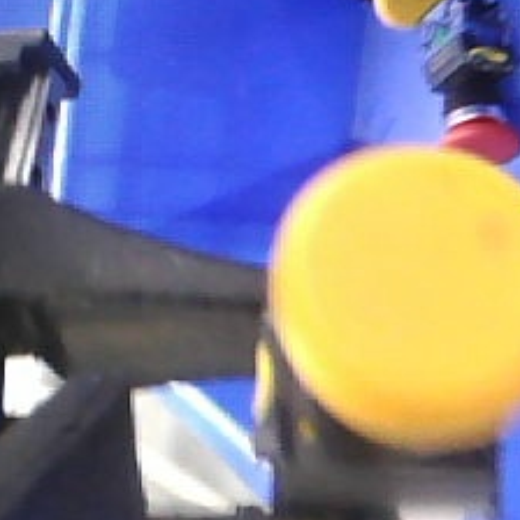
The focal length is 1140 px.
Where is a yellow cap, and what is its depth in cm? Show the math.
Pixel: (421, 272)
Edge pixels: (421, 149), (421, 451)
Size in pixels = 451 - 149 = 302 px
True size ≈ 3.9 cm
Depth = focal length · true size / size in pixels = 1140 · 3.9 / 302 = 14.7 cm
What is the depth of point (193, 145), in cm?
60.6
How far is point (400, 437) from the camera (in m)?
0.14
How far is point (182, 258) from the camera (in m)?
0.20
